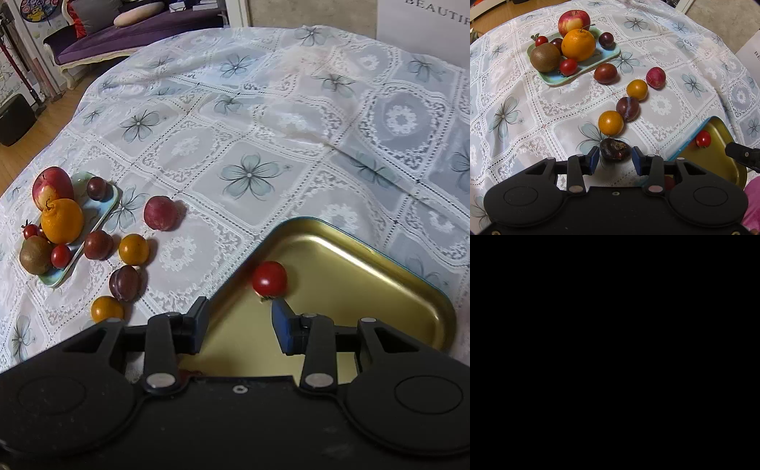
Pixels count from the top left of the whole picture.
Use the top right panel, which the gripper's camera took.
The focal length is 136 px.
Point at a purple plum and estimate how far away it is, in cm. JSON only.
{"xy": [627, 108], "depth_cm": 20.6}
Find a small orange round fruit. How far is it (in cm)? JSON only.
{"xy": [611, 123], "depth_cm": 18.8}
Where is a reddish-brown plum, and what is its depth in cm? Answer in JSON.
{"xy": [605, 73], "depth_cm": 22.5}
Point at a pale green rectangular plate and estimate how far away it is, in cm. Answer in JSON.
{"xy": [551, 79], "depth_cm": 22.4}
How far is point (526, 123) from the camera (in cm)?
17.6
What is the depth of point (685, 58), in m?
0.34
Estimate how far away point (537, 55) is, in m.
0.19
